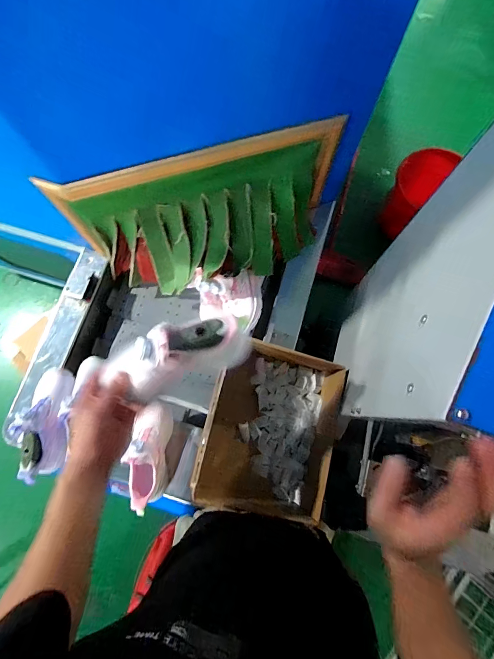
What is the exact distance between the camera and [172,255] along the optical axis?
771mm

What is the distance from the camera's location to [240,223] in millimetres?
757

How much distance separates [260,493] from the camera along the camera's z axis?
72.1 centimetres

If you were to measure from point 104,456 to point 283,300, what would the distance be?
0.544m

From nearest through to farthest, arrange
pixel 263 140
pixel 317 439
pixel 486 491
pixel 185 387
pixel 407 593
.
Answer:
1. pixel 486 491
2. pixel 407 593
3. pixel 263 140
4. pixel 317 439
5. pixel 185 387

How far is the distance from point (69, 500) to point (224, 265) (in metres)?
0.535

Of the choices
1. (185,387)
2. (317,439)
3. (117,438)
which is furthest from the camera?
(185,387)

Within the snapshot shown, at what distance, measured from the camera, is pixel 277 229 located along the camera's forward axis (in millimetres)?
793

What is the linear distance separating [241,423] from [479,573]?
1009 millimetres

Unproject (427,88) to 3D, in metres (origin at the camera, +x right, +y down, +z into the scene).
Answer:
(0.952, -1.268, 1.783)

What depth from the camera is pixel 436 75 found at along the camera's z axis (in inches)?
68.84

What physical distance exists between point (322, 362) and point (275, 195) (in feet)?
1.273

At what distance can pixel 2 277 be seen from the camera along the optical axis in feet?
5.190

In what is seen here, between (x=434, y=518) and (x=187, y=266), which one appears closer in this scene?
(x=434, y=518)

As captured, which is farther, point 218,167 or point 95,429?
point 218,167

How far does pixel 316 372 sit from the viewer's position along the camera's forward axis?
797 mm

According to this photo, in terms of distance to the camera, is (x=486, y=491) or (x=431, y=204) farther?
(x=431, y=204)

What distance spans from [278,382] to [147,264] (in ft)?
1.348

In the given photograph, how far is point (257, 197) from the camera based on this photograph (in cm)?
73.6

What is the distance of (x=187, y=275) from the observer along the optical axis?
31.23 inches

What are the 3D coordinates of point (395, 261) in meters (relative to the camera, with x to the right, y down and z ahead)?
(0.269, -0.123, 0.610)

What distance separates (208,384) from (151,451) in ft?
0.775

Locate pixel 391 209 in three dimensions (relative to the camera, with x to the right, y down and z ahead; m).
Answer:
(0.589, -0.489, 1.383)
